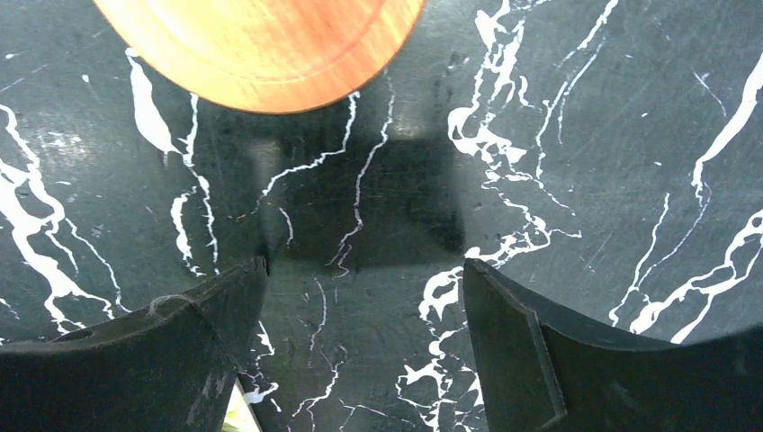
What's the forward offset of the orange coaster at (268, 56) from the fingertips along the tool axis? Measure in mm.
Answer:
22 mm
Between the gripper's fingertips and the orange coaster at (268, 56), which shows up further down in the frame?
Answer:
the gripper's fingertips
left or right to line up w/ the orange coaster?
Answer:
left
